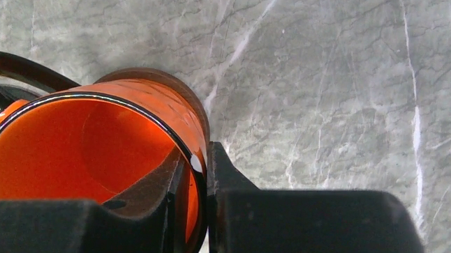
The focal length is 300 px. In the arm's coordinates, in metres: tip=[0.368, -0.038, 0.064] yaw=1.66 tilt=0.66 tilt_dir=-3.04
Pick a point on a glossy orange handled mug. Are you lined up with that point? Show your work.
Glossy orange handled mug: pixel (86, 146)
Where the gripper would land, going straight down: (205, 123)
Offset right in the picture ≈ -0.068 m
Offset up in the picture ≈ -0.008 m
Picture right, in the arm's axes = (cos(yaw), sin(yaw)) = (cos(1.66), sin(1.66)) = (-0.089, 0.996)
Picture up, in the arm's axes = (-sin(yaw), cos(yaw)) = (-0.996, -0.089)
Move = offset right × picture right + offset up × picture up = -0.068 × (-0.089, 0.996) + (-0.008) × (-0.996, -0.089) = (0.014, -0.067) m
Target = tip + move = (0.368, -0.038) + (0.014, -0.067) = (0.382, -0.105) m
Distance to move = √(0.014² + (-0.067)²) = 0.068 m
Lined up (within 0.02 m)? 0.068 ≥ 0.02, so no
